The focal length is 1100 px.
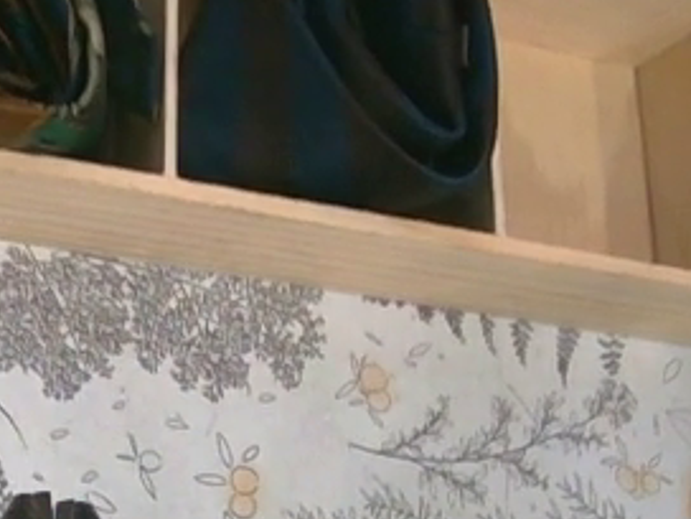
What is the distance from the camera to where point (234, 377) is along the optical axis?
349 millimetres

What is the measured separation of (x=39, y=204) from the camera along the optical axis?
300 millimetres

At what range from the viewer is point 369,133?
12.47 inches

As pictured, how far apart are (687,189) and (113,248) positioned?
0.23 m

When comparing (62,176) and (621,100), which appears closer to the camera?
(62,176)

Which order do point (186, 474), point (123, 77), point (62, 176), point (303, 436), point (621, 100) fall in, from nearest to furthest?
point (62, 176), point (123, 77), point (186, 474), point (303, 436), point (621, 100)

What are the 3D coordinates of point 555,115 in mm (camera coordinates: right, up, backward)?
(75, 53, -452)

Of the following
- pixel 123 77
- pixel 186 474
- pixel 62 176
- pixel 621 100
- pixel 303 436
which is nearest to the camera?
pixel 62 176

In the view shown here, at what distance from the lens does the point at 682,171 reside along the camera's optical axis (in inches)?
17.77

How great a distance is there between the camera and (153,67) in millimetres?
307

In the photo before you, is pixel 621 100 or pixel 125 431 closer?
pixel 125 431

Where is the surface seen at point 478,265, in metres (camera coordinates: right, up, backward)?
(0.039, -0.003, -0.363)

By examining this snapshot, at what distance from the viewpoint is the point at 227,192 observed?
31.1 centimetres

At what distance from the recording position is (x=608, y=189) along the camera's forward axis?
17.85 inches

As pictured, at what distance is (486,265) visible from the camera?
14.29 inches

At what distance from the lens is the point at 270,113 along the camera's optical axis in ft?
1.09

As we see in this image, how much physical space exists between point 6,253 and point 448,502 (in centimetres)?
16.7

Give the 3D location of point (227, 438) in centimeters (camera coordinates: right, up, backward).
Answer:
(-3.7, -5.6, -34.0)

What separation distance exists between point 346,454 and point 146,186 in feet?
0.39

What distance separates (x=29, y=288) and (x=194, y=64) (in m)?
0.09

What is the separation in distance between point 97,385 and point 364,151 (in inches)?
4.06

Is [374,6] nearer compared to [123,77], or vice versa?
[123,77]

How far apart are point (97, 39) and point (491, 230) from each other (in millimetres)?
140
